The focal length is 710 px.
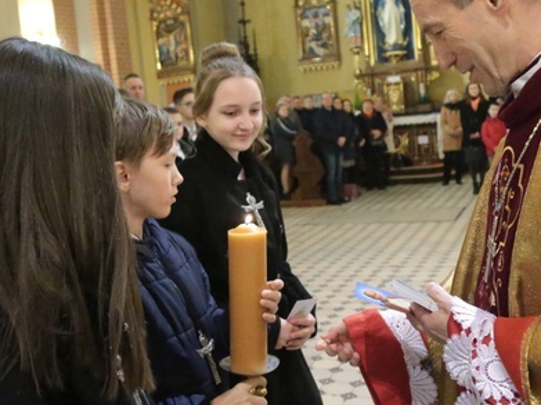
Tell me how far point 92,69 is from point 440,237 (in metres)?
7.26

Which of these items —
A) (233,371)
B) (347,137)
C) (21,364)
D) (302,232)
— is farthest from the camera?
(347,137)

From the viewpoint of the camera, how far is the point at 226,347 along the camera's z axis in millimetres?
1793

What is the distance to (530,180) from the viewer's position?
4.56ft

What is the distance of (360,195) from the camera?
41.3ft

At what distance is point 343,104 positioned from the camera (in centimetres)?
1310

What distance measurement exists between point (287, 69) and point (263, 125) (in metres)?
13.9

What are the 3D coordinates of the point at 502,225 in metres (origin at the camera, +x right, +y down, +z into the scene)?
(0.46, 0.05, 1.49)

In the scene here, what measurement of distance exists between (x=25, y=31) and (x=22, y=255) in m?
9.08

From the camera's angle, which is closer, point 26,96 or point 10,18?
point 26,96

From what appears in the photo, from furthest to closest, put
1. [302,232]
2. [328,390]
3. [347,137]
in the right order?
[347,137] → [302,232] → [328,390]

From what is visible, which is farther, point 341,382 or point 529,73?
point 341,382

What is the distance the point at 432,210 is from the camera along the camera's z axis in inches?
391

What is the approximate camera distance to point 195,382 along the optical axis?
57.7 inches

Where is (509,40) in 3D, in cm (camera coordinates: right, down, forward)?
(45, -31, 143)

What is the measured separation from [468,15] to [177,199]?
3.45 ft

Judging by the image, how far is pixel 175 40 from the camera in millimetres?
14193

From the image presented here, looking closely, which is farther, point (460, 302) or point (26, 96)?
point (460, 302)

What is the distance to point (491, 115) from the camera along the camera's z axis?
9.75 m

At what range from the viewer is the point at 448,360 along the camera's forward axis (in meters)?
1.34

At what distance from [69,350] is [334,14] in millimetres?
15102

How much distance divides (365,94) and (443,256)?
8652 millimetres

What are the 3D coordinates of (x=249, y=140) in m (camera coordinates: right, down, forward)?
(-0.07, -0.19, 2.18)
